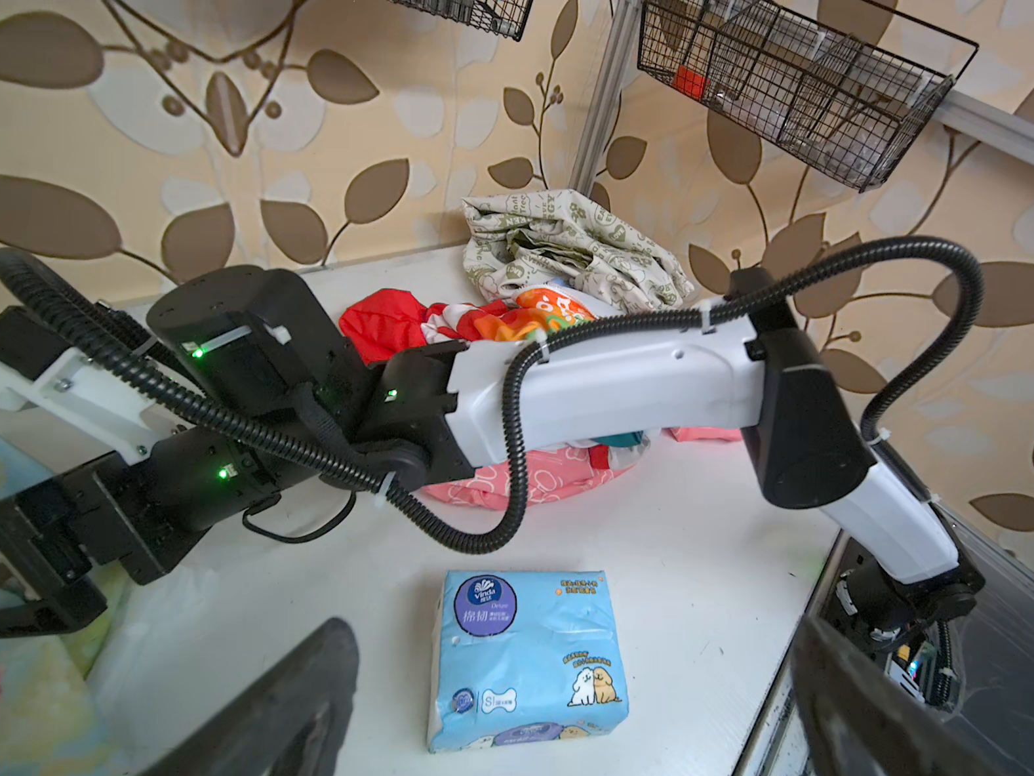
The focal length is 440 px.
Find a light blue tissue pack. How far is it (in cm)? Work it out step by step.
Location: (527, 657)
Edge pixels: (433, 661), (621, 661)
Apparent span = 621 − 433 = 188 px
Actual span ≈ 13.2 cm
Distance from the camera = focal length × actual span ÷ apparent span = 440 × 13.2 ÷ 188 = 30.9 cm
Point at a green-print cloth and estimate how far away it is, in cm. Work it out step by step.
Location: (545, 236)
Edge pixels: (470, 240), (674, 257)
Apparent span = √((674 − 470)² + (257 − 240)²) = 205 px
Actual span ≈ 33.0 cm
Distance from the camera = focal length × actual span ÷ apparent span = 440 × 33.0 ÷ 205 = 70.8 cm
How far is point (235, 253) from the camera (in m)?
0.55
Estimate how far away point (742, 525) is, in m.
0.53
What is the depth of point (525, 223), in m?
0.69
